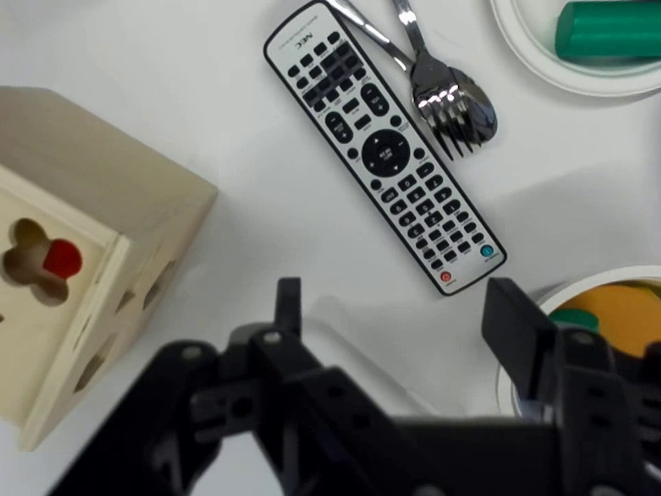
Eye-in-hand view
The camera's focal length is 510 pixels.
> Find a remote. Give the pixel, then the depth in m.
(386, 151), 0.317 m
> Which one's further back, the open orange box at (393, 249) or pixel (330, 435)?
Open orange box not visible.
